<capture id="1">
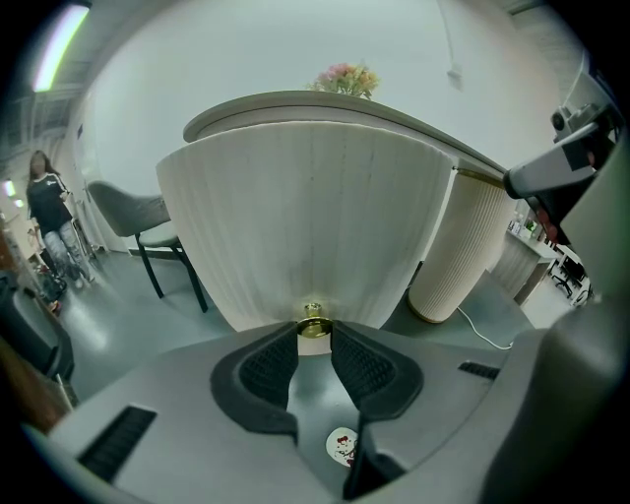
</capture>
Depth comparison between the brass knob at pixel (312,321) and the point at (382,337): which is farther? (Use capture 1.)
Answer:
the brass knob at pixel (312,321)
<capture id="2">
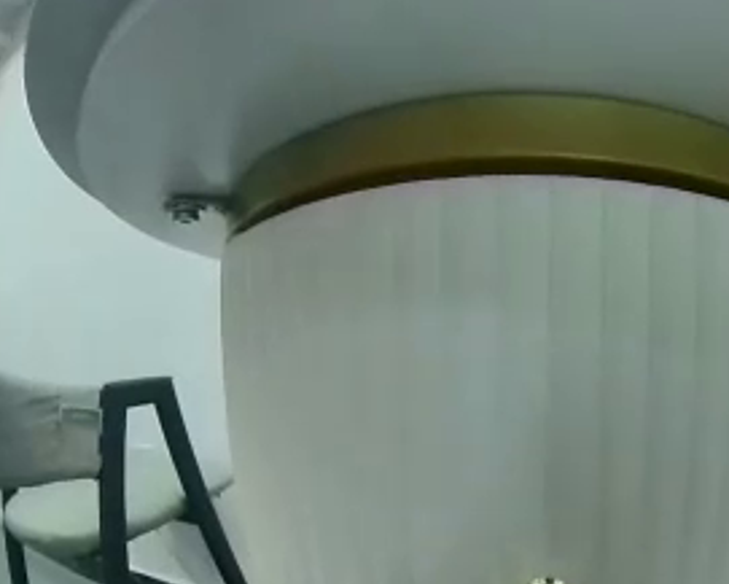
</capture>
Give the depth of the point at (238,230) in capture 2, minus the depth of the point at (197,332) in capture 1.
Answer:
-46.3 cm
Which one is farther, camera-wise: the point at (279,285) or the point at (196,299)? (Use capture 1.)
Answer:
the point at (196,299)
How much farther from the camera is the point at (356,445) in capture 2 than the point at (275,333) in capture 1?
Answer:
3.3 cm
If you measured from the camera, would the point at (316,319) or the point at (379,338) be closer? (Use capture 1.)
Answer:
the point at (379,338)
